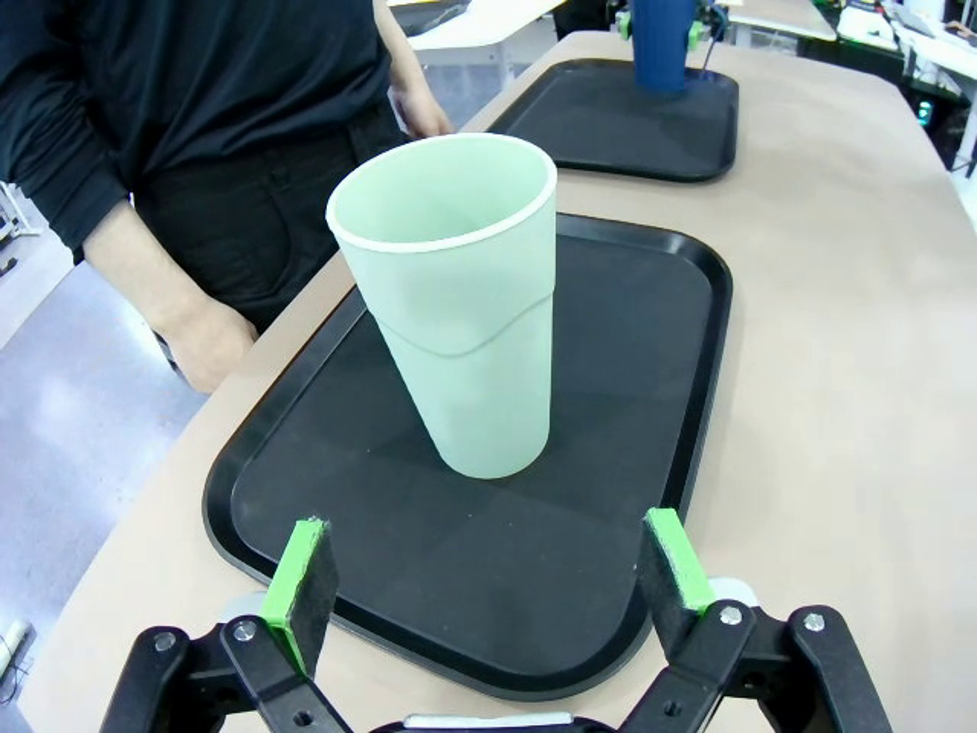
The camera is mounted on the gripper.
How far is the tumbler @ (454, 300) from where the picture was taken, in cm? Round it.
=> 19 cm
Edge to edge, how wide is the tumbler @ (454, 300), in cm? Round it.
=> 7 cm
